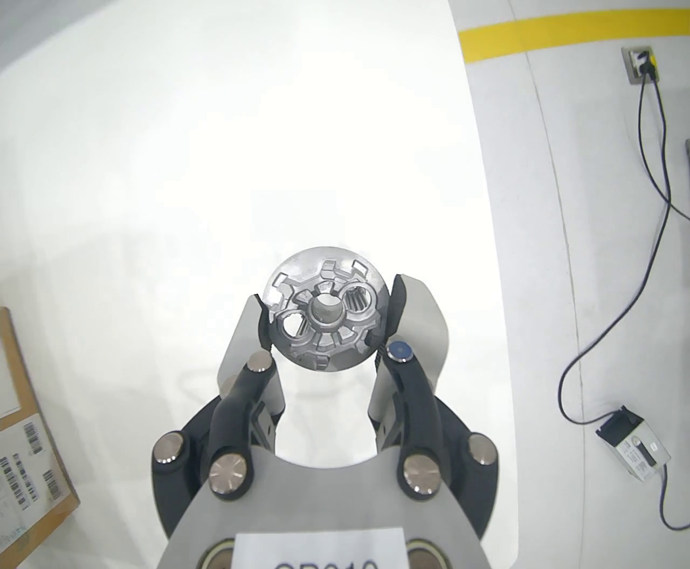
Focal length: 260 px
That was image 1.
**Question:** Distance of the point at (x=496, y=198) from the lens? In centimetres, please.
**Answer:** 65.2cm

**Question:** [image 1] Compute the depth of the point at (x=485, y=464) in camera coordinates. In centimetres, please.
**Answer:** 6.5cm

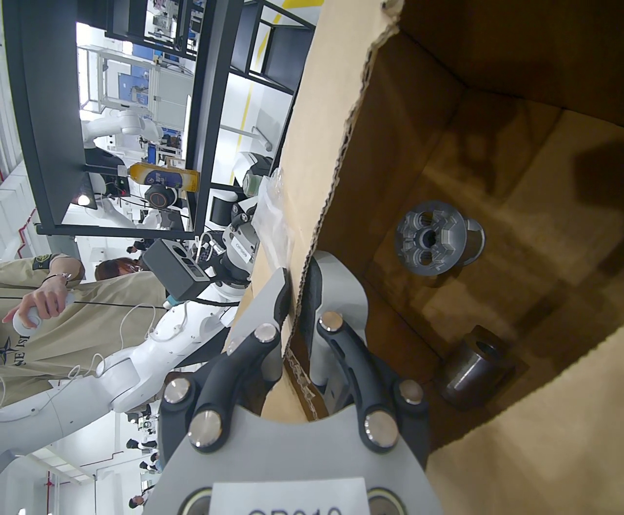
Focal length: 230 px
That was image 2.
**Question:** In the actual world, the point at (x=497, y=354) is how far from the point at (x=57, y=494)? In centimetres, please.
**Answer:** 625.8cm

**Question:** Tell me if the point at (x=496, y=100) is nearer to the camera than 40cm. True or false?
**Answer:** True

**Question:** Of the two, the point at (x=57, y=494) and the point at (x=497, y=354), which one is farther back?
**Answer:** The point at (x=57, y=494)

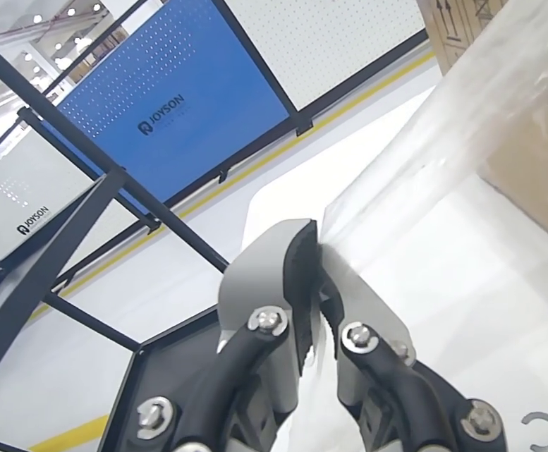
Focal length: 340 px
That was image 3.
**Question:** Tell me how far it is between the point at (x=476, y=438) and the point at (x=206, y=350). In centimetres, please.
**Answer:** 66.4cm

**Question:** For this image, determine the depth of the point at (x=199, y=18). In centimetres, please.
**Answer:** 205.9cm

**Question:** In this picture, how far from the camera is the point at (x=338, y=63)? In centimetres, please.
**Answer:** 217.0cm

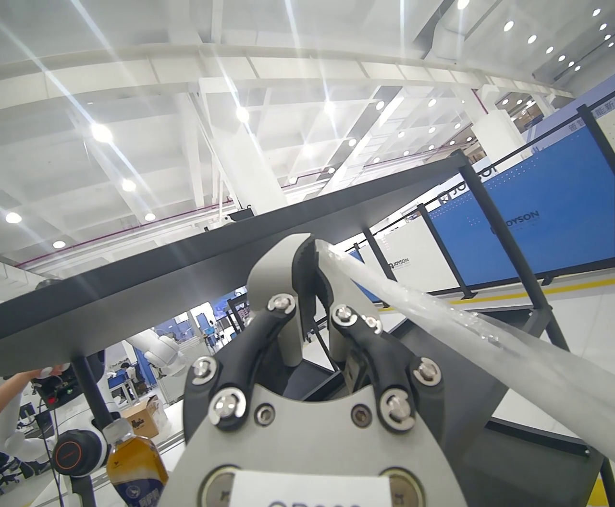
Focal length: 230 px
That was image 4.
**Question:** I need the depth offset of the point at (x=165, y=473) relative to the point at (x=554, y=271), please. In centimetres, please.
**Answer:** -147.3cm

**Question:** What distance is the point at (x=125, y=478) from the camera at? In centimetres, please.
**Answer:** 26.0cm

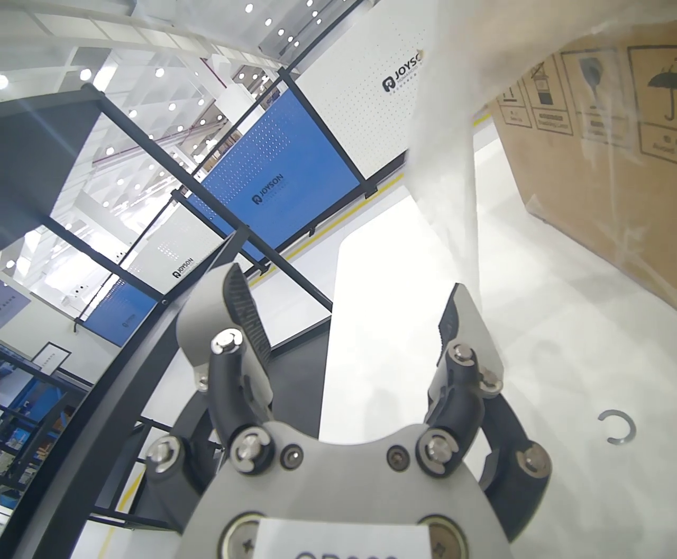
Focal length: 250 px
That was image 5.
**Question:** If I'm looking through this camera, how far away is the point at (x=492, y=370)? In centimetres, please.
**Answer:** 8.3cm

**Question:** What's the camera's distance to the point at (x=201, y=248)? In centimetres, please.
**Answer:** 263.5cm

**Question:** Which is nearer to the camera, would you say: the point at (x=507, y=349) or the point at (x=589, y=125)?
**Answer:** The point at (x=589, y=125)

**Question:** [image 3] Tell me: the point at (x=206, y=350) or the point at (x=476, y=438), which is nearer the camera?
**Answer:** The point at (x=476, y=438)

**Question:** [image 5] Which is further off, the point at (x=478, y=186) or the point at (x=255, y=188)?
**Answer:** The point at (x=255, y=188)

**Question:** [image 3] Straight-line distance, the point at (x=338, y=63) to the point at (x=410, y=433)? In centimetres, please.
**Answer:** 239.9cm

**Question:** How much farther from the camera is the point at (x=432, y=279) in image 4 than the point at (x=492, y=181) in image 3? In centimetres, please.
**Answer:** 249.9cm

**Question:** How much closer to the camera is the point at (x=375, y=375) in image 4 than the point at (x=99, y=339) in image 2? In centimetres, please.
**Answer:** 55.2cm

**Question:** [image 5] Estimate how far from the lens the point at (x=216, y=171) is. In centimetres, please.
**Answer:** 221.1cm

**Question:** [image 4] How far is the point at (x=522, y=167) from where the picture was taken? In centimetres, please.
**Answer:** 171.2cm

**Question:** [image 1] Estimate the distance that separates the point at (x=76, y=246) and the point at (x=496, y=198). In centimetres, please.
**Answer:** 81.0cm

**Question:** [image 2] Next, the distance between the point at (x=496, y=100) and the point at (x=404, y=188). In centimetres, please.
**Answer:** 10.4cm

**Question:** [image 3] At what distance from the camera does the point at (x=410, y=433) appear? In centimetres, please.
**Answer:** 6.0cm

